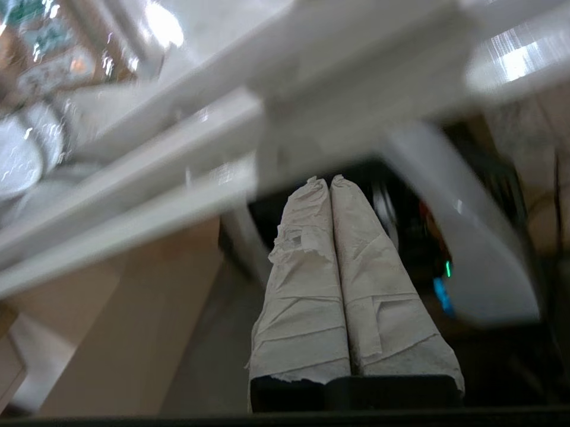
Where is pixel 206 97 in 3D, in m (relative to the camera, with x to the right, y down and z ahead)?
(-0.078, -0.116, 0.384)

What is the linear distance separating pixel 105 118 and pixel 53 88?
0.054m

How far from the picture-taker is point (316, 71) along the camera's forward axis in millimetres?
334

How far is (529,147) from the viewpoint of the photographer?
799mm

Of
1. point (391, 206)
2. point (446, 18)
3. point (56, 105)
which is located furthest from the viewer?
point (391, 206)

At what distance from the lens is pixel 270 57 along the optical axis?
33.8 cm

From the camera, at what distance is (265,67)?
1.138 ft

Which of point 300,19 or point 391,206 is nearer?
point 300,19

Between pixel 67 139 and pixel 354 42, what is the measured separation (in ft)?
1.012

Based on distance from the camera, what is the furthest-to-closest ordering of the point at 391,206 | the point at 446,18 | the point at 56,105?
the point at 391,206 → the point at 56,105 → the point at 446,18

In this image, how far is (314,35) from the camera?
31.6 cm

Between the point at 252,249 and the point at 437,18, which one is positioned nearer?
the point at 437,18

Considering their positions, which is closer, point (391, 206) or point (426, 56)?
point (426, 56)

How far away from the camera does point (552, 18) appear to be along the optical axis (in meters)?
0.216

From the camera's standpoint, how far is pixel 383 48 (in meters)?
0.308

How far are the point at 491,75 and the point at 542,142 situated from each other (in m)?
0.710

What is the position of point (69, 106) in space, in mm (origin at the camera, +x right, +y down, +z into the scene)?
(-216, -108, 389)

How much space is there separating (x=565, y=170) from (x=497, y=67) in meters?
0.751

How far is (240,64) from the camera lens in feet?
1.151

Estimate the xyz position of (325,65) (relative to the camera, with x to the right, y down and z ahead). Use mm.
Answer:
(36, -128, 330)

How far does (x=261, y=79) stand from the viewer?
356 mm

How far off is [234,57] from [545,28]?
0.781ft

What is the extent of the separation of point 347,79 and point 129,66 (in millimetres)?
202
